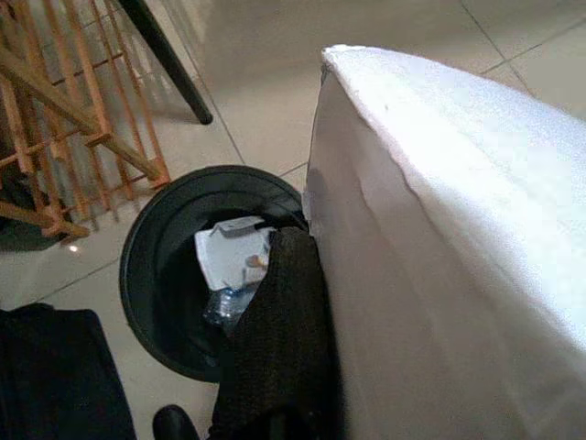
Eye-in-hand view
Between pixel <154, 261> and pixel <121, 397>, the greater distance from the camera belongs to pixel <121, 397>.
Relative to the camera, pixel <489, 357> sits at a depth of 1.9 inches.
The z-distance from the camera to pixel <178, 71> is 22.0 inches.
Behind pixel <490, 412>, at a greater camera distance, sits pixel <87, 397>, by 19.5 inches.
